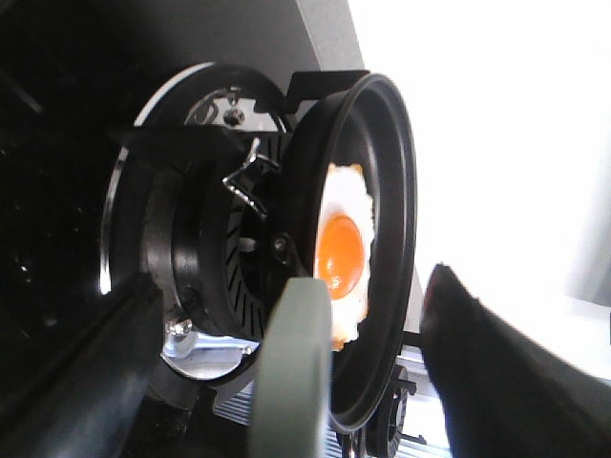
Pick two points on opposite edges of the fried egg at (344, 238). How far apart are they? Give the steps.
Actual span: about 9.6 cm
Endpoints: (335, 350), (351, 165)
Span in pixels = sqrt((351 - 335)^2 + (350 - 165)^2) = 186 px
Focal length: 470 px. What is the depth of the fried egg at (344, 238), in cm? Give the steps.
Depth = focal length * actual span / span in pixels = 470 * 9.6 / 186 = 24.3 cm
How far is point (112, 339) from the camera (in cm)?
8.3
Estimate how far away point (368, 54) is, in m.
0.470
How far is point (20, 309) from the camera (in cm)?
15.9
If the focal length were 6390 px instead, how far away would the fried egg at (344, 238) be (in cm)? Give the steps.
Depth = focal length * actual span / span in pixels = 6390 * 9.6 / 186 = 329.8 cm
